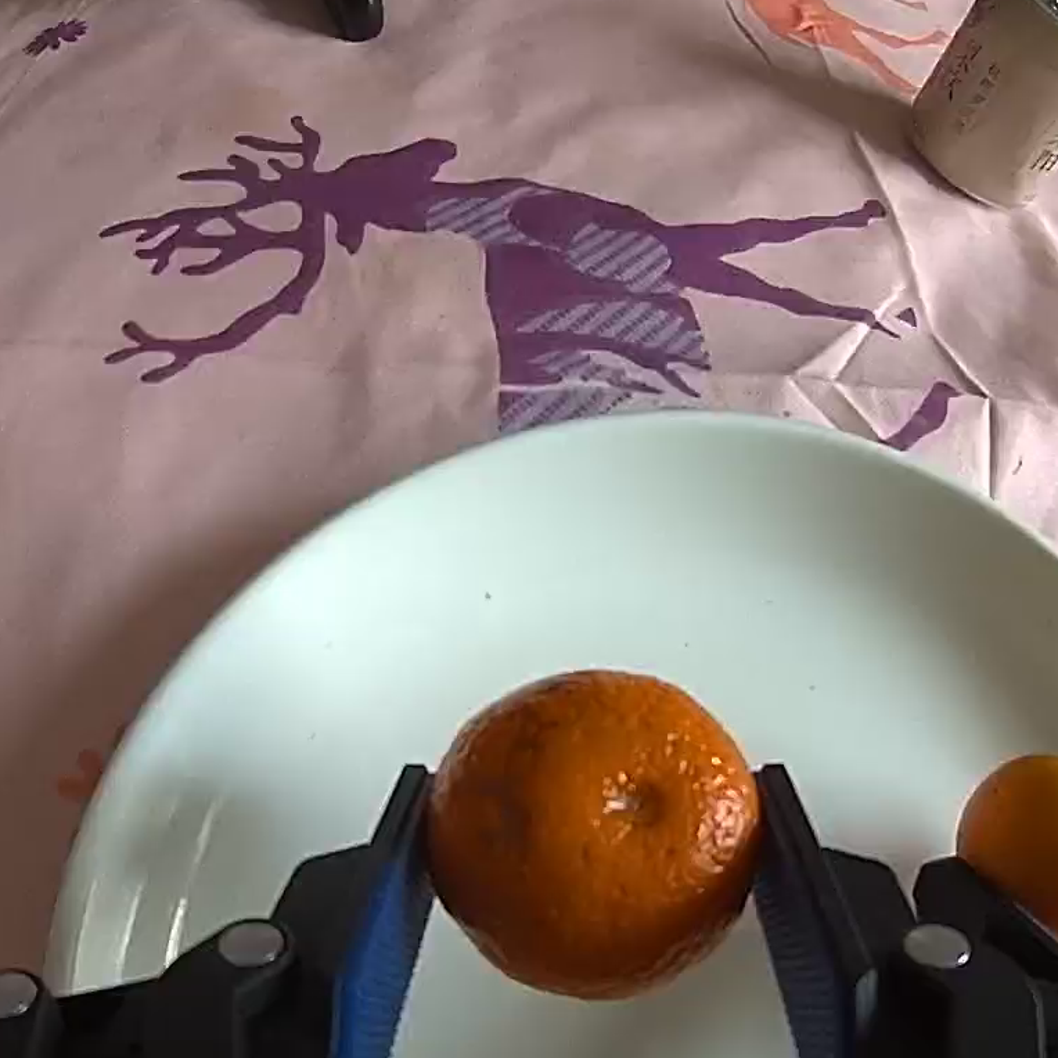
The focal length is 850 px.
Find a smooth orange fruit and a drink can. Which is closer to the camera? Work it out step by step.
Smooth orange fruit: at (593, 810), depth ≈ 9.8 cm
Drink can: at (1032, 60), depth ≈ 23.8 cm
Comparison: 9.8 < 23.8
Answer: smooth orange fruit
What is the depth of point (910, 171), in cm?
29.1
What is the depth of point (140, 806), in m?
0.12
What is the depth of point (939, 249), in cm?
27.0
